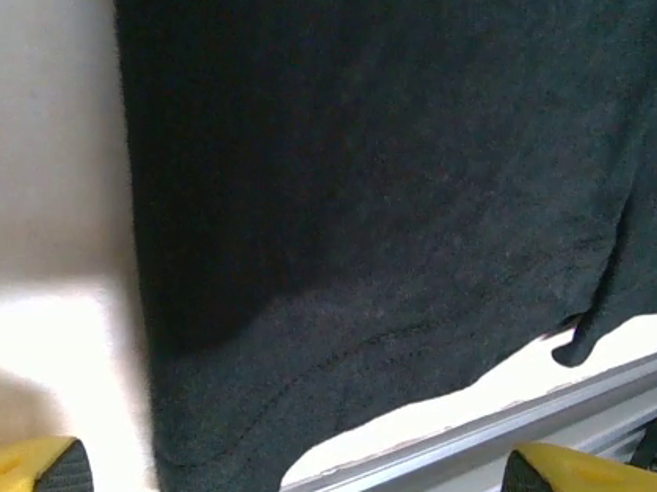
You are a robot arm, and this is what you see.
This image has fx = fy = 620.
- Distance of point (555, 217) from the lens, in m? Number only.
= 0.154
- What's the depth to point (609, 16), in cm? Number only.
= 12.9
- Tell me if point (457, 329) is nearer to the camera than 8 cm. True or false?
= false
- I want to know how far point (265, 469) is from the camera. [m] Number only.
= 0.124
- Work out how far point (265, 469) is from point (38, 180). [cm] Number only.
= 7.6
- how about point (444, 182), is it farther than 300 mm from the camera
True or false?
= false
